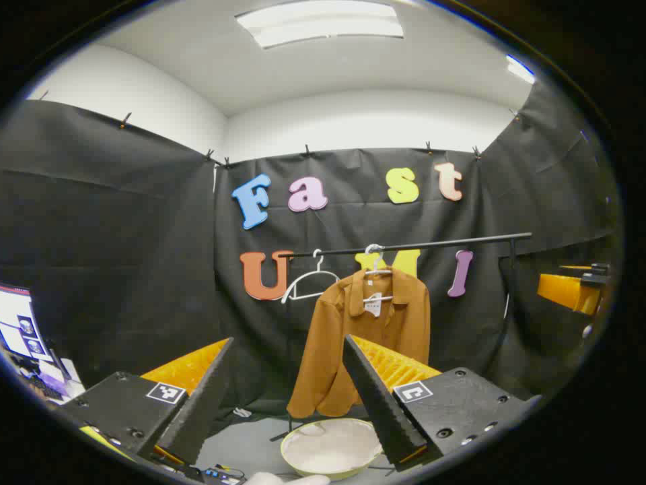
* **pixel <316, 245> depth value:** 1.092 meters
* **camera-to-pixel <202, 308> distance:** 0.890 meters
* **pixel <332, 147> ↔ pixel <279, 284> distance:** 0.941 meters
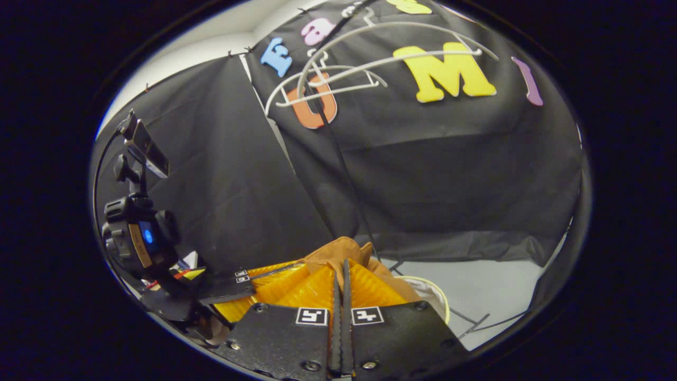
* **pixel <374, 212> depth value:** 1.019 meters
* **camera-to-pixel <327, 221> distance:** 1.199 meters
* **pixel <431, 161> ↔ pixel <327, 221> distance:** 0.828 meters
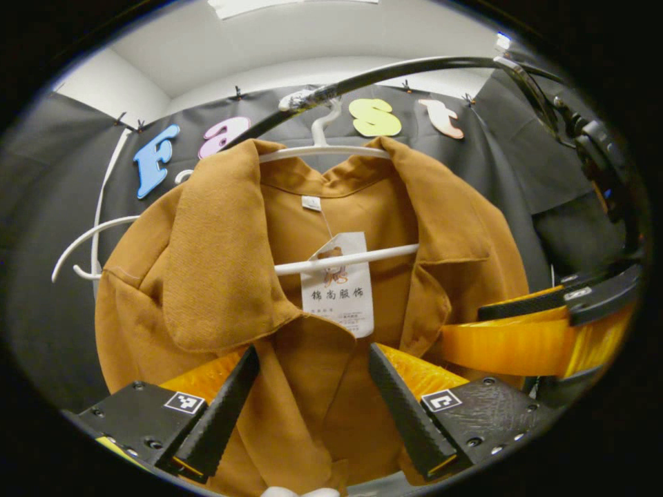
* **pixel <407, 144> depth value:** 0.627 meters
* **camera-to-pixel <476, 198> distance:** 0.148 meters
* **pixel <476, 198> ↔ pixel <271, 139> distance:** 0.659 meters
